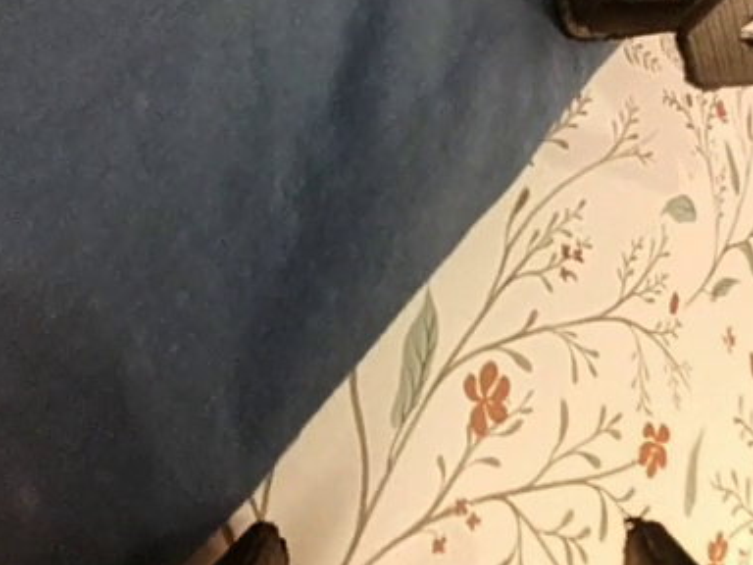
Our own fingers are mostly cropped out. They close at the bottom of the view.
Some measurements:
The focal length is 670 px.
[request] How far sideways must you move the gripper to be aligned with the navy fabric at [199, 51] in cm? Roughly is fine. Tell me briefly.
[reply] That's 4 cm left.
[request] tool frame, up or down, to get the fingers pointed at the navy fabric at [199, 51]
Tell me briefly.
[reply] It's up in the gripper's frame.
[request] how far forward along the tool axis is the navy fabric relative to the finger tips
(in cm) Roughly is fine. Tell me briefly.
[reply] 4 cm forward.
